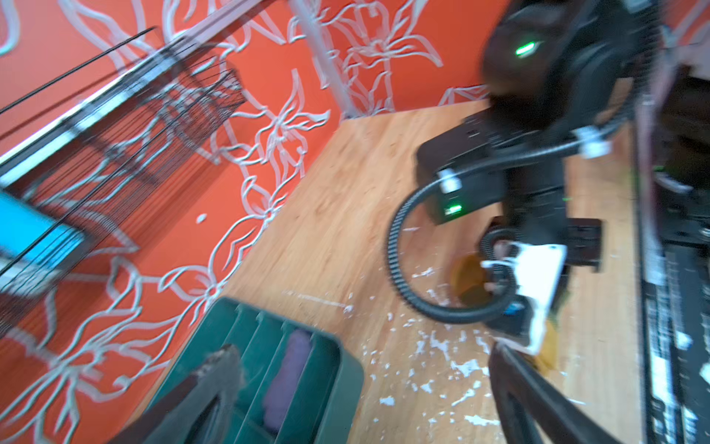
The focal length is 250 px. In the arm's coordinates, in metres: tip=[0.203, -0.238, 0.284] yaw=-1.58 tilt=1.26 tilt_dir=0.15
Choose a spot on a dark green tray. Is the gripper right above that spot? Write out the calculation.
Dark green tray: at (338, 384)
Spot straight below the gripper: (470, 425)
Offset right in the image ≈ -0.121 m
Offset up in the image ≈ 0.034 m
Image right, in the arm's axes = (cos(yaw), sin(yaw)) = (cos(-1.58), sin(-1.58)) = (-0.009, -1.000)
Image up, in the arm's axes = (-sin(yaw), cos(yaw)) = (1.000, -0.009)
Move = offset right * image right + offset up * image up = -0.121 * (-0.009, -1.000) + 0.034 * (1.000, -0.009) = (0.035, 0.121) m
Target = tip + move = (0.203, -0.238) + (0.035, 0.121) = (0.238, -0.117) m
Length of the move = sqrt(0.035^2 + 0.121^2) = 0.126 m
Lined up (within 0.02 m)? 0.126 >= 0.02, so no
